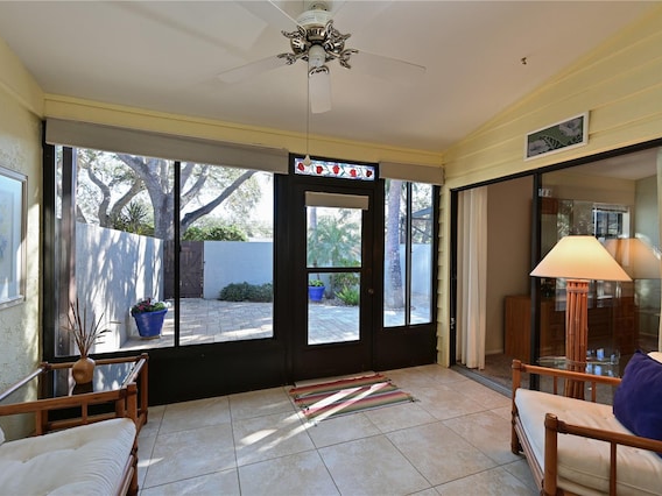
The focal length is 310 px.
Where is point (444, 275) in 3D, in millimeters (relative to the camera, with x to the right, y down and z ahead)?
(1364, 332, 3844)

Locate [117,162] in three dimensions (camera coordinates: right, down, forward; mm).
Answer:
(-1847, -738, 2606)

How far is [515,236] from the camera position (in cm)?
440

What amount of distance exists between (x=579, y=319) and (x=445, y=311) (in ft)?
5.43

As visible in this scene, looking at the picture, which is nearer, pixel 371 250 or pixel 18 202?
pixel 18 202

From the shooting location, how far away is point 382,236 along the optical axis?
12.0 ft

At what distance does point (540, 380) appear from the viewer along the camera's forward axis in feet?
9.81

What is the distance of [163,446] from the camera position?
7.06 feet

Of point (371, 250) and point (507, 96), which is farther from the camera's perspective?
point (371, 250)

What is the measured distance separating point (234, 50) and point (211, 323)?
7.64 feet

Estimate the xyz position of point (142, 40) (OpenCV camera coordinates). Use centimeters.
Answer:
(-123, -135, 197)

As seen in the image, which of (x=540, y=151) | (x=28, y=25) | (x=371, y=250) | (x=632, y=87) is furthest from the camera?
(x=371, y=250)

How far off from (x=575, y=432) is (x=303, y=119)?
2896 mm

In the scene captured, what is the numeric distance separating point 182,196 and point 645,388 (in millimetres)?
3374

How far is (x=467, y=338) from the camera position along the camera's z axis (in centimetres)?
380

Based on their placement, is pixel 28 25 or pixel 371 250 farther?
pixel 371 250

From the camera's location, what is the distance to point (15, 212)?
2.01m

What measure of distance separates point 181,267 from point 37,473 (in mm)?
1768

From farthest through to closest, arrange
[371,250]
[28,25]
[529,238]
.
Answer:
[529,238], [371,250], [28,25]

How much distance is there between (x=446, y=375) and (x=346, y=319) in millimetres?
1295

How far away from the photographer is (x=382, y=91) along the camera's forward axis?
2.67 meters

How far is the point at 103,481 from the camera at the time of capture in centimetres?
127

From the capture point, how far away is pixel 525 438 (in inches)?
76.6
